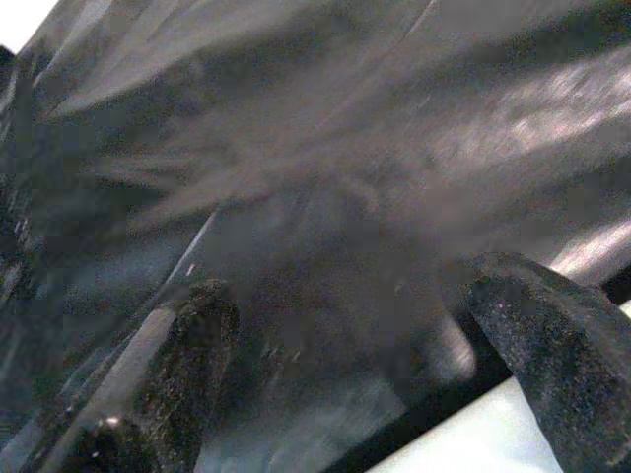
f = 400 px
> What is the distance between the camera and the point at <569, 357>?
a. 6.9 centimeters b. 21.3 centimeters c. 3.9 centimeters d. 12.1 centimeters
a
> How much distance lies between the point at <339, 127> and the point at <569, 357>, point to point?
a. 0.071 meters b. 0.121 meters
b
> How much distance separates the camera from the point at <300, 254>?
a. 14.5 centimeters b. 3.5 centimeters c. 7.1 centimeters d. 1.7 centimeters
a
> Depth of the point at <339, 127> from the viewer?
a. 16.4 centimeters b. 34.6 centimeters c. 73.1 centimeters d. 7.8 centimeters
a
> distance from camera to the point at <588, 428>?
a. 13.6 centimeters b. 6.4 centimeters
b
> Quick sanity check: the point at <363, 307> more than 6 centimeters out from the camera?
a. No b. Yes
b
